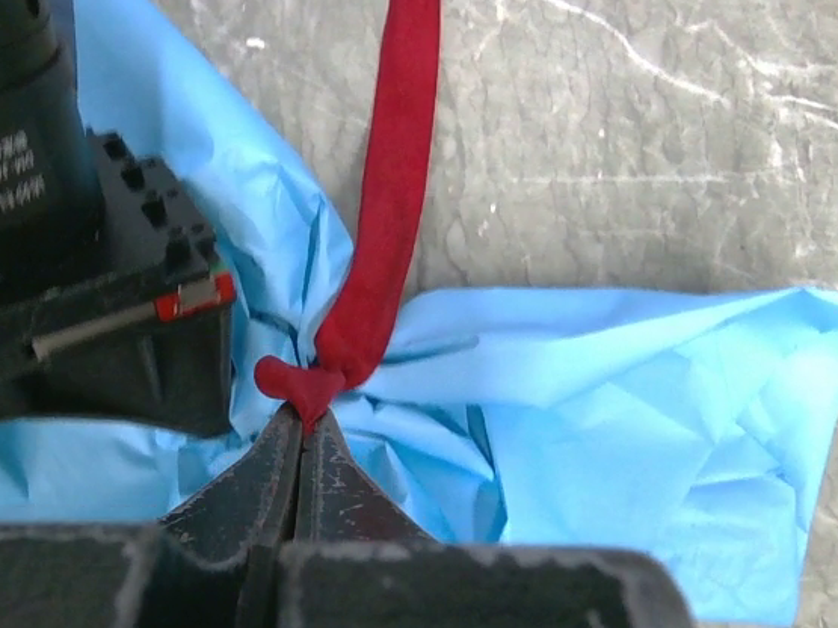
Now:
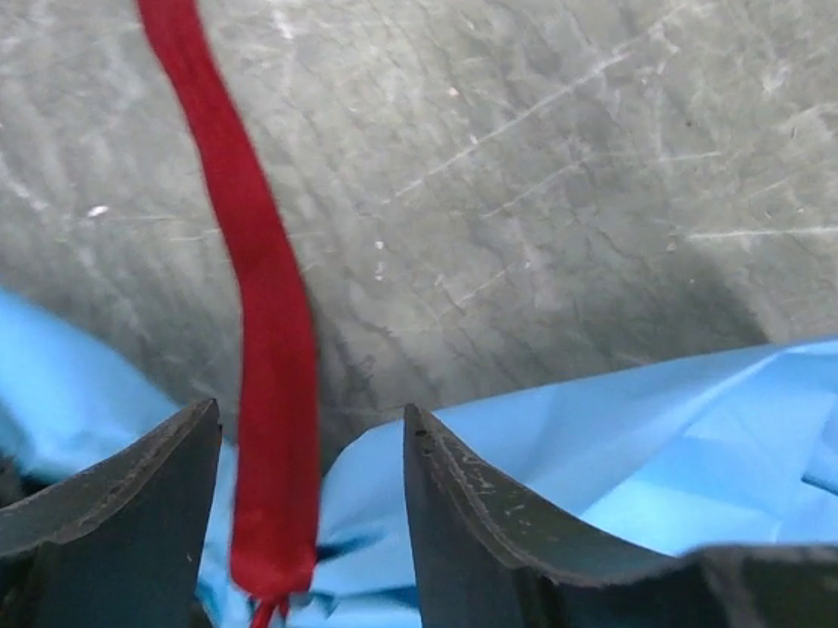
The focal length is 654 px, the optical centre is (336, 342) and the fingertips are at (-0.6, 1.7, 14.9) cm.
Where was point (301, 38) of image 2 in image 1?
[508, 24]
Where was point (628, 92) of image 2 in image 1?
[715, 205]
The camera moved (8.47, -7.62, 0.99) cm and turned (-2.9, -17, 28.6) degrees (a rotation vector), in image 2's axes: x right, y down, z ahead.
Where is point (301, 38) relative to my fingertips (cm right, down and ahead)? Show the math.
Match in image 1: (508, 24)
Lens distortion: small
Corrected for the turn = (508, 24) rotated by (2.9, 17, -28.6) degrees = (523, -149)
Shift in x = 523 - 301 = 222 px
Pixels from centre = 523 - 336 = 187 px
Depth = (focal length * move right - pixels from centre * move ahead) / shift = (654 * 8.47 - 187 * 0.99) / 222 = (5539.38 - 185.13) / 222 = 5354.25 / 222 = 24.1 cm
Right of the camera = (x - centre x) * depth / focal length = (301 - 336) * 24.1 / 654 = -1.3 cm
Down from the camera = (y - centre y) * depth / focal length = (38 - 342) * 24.1 / 654 = -11.2 cm
From the fingertips = (right, down, depth) - fingertips = (-1.3, -11.2, 24.1) - (-0.6, 1.7, 14.9) = (-0.7, -12.9, 9.2) cm
Between the fingers? no
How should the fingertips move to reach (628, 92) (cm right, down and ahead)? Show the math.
Match in image 1: (715, 205)
Lens distortion: small
Corrected for the turn = (715, 205) rotated by (2.9, 17, -28.6) degrees = (875, -131)
Shift in x = 875 - 628 = 247 px
Pixels from centre = 875 - 336 = 539 px
Depth = (focal length * move right - pixels from centre * move ahead) / shift = (654 * 8.47 - 539 * 0.99) / 247 = (5539.38 - 533.61) / 247 = 5005.77 / 247 = 20.3 cm
Right of the camera = (x - centre x) * depth / focal length = (628 - 336) * 20.3 / 654 = 9.1 cm
Down from the camera = (y - centre y) * depth / focal length = (92 - 342) * 20.3 / 654 = -7.8 cm
From the fingertips = (right, down, depth) - fingertips = (9.1, -7.8, 20.3) - (-0.6, 1.7, 14.9) = (9.7, -9.5, 5.4) cm
Between the fingers? no
